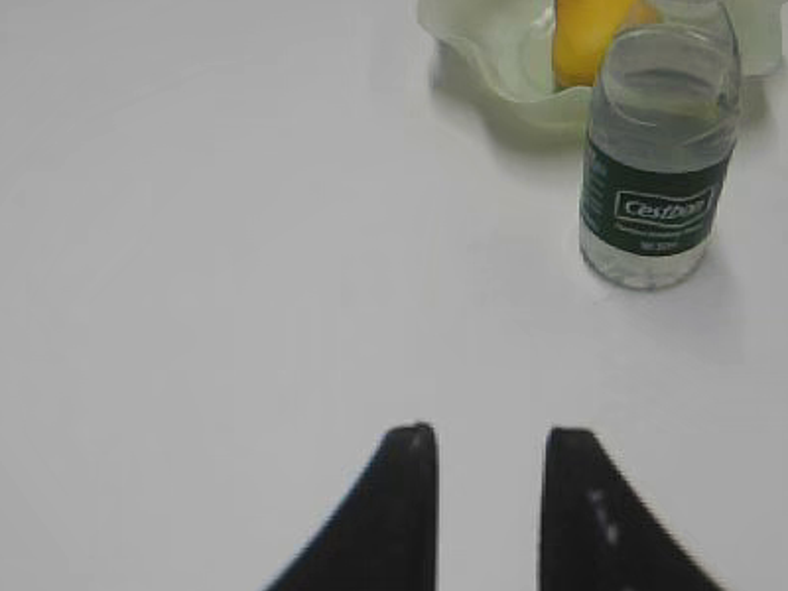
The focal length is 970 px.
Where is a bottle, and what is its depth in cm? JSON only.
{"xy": [666, 89], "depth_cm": 38.3}
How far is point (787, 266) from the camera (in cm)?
47.2
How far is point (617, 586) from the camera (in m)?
0.082
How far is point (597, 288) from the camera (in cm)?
46.2
